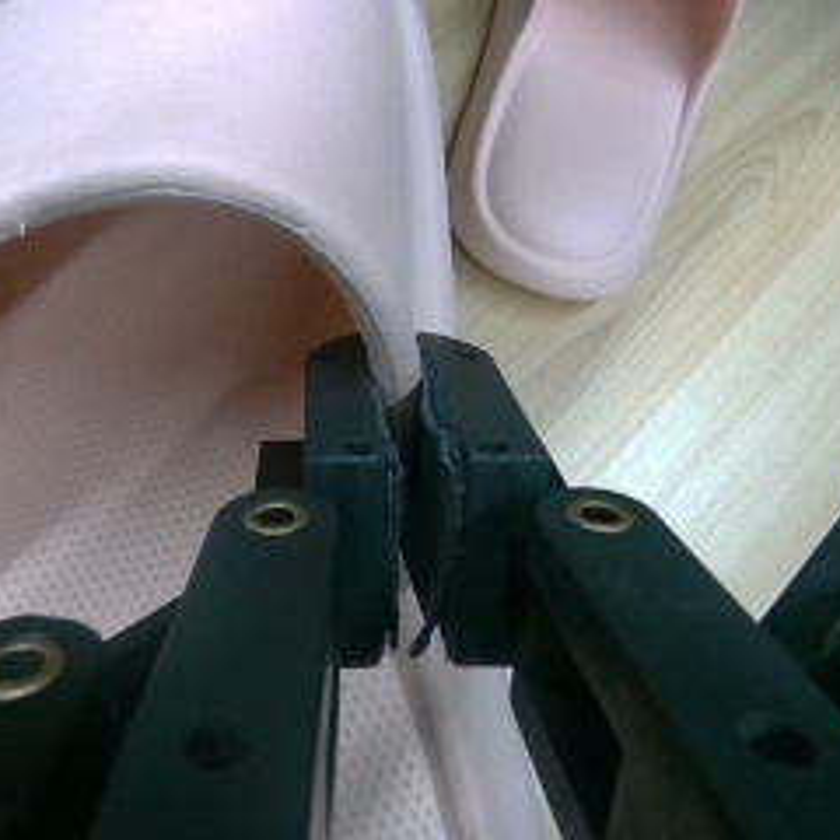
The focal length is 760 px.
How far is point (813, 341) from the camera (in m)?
0.324
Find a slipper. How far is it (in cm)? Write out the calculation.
Position in the image: (596, 159)
Endpoints: (474, 92), (680, 160)
Size in the image = sqrt((680 - 474)^2 + (160 - 92)^2) = 217 px
Real size ≈ 8.8 cm
Distance from the camera = focal length * real size / size in the image = 760 * 8.8 / 217 = 30.8 cm
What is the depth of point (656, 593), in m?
0.066
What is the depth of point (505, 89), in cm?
30.7
